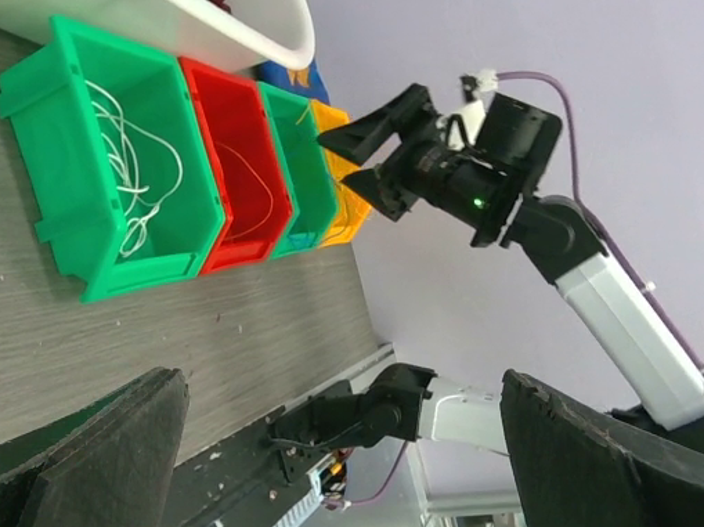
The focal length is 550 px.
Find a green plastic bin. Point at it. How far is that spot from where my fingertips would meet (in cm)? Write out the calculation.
Where the fingertips would meet: pixel (341, 376), depth ≈ 14.9 cm
Green plastic bin: pixel (46, 96), depth ≈ 35.4 cm
Forward = object depth - fingertip depth = 35.4 - 14.9 = 20.5 cm
Right of the fingertips ≈ -20.0 cm
Down from the fingertips ≈ -15.9 cm
Total distance = sqrt(forward^2 + right^2 + down^2) = sqrt(20.5^2 + (-20.0)^2 + (-15.9)^2) = 32.8 cm
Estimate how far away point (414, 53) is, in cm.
86.1
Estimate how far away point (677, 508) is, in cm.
6.9
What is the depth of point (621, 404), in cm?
82.3
